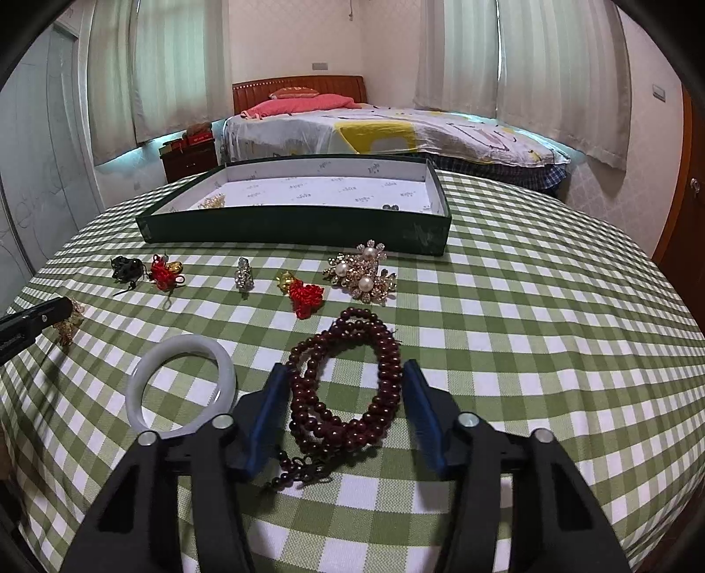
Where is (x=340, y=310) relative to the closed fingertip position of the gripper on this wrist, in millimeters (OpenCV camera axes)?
(-3, -32, 32)

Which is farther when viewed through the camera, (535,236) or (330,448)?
(535,236)

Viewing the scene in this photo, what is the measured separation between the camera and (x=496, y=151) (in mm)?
731

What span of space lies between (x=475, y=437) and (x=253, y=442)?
0.063 metres

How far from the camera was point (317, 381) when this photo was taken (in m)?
0.125

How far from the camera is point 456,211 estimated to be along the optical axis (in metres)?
0.272

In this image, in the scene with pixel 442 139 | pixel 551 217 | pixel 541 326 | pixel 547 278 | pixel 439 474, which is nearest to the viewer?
pixel 439 474

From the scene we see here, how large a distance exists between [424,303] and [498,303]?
2.11 inches

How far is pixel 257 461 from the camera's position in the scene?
0.208 ft

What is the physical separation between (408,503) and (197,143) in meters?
2.305

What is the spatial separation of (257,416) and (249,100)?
2620 mm

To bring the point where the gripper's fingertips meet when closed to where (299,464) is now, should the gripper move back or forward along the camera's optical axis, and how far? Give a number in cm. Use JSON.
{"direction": "back", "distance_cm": 3.7}

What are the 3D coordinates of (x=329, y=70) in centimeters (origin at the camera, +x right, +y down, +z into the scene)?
(-13.8, -231.8, 195.1)

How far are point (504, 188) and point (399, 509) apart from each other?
446 millimetres

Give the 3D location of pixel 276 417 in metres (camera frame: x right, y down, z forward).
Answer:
(-0.024, 0.041, 0.089)

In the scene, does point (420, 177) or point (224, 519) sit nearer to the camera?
point (224, 519)

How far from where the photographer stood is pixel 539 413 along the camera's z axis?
0.328ft

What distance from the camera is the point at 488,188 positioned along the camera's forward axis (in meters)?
0.342

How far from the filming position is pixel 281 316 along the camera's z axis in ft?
0.521

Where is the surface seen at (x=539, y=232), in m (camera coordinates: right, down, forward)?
(0.226, -0.081, 0.244)

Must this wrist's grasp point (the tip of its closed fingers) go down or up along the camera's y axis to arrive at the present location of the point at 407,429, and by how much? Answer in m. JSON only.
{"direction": "down", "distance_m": 0.017}

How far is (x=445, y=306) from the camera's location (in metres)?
0.160

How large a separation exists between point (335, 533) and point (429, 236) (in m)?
0.191

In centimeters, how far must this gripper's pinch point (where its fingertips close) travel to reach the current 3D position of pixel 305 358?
2.2

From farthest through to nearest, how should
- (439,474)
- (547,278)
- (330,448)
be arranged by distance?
1. (547,278)
2. (330,448)
3. (439,474)

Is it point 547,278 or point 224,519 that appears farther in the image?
point 547,278

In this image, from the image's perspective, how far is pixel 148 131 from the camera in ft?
4.700
